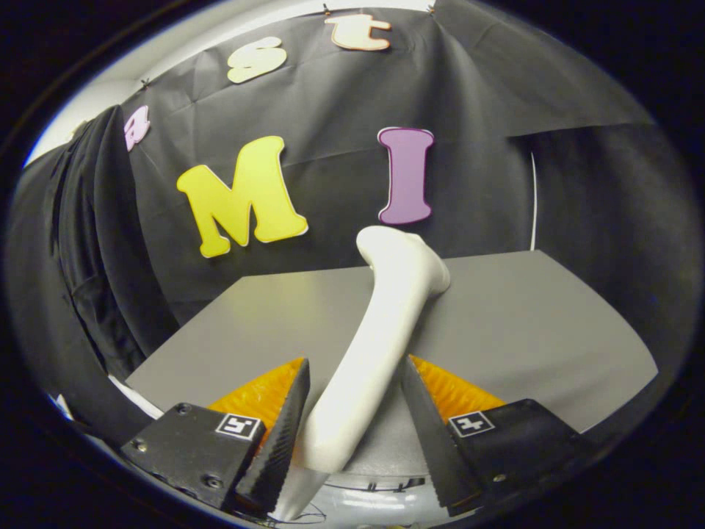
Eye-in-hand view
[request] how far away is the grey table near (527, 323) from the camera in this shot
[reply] 16 cm
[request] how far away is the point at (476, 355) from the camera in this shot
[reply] 14 cm
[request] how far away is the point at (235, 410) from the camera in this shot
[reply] 8 cm
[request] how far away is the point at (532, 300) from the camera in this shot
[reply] 18 cm
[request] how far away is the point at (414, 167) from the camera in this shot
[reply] 52 cm
